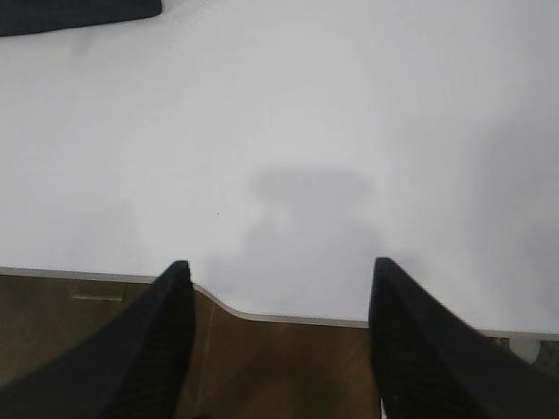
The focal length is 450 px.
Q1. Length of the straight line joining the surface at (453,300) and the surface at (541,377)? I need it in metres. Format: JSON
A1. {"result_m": 0.304}

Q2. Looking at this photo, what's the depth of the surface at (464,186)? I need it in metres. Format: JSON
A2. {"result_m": 0.410}

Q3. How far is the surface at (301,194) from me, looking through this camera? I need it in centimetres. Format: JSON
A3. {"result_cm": 40.3}

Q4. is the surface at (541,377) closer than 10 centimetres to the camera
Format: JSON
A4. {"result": true}

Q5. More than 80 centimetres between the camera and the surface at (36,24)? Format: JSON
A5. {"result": false}

